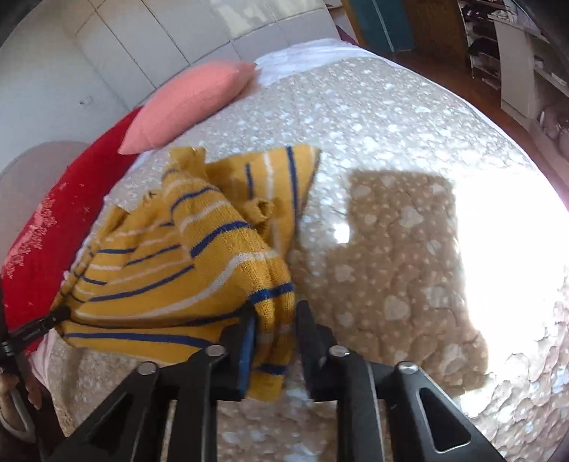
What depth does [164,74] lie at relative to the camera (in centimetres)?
151.3

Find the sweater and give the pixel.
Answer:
[177,262]

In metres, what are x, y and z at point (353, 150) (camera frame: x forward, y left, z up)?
(0.180, -0.059, 0.069)

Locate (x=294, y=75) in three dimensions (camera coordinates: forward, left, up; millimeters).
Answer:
(415, -25, 343)

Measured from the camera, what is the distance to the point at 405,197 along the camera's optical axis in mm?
132

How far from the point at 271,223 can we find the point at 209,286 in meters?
0.06

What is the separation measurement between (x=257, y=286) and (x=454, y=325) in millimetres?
100

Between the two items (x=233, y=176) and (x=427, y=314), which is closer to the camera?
(x=427, y=314)

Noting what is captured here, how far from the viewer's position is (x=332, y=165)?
18.0cm

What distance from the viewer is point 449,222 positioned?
10.8 cm

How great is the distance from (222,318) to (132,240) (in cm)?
17.8

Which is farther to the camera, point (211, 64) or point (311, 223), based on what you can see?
point (211, 64)

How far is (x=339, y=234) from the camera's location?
0.453 feet

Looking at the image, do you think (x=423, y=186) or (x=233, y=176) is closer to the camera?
(x=423, y=186)

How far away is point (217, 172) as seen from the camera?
213 millimetres

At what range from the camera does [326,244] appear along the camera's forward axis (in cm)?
13.8

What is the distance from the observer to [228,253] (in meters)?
0.12

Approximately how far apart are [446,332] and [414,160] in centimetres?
12.1
